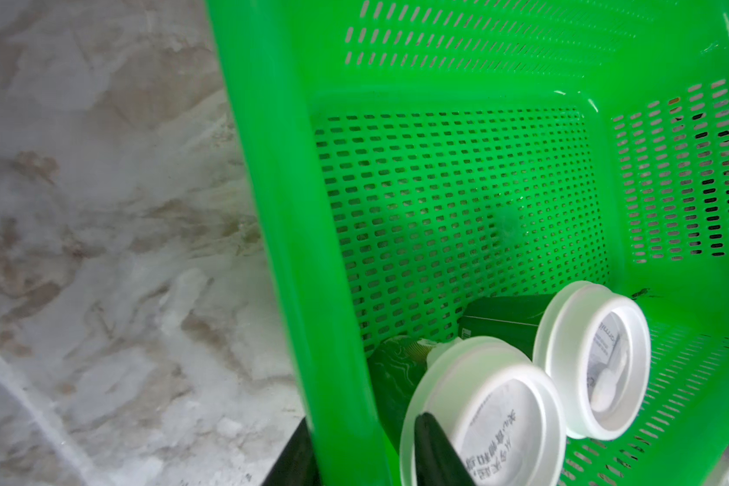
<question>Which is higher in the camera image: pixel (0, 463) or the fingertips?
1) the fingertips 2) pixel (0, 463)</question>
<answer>1</answer>
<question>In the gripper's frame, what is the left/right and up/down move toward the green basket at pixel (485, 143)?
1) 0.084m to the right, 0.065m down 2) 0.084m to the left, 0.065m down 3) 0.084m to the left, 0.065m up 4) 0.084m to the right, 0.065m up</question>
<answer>4</answer>
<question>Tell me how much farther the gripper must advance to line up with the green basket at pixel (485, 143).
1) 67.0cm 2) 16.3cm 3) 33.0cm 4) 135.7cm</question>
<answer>2</answer>
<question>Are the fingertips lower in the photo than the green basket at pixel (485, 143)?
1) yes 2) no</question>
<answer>1</answer>
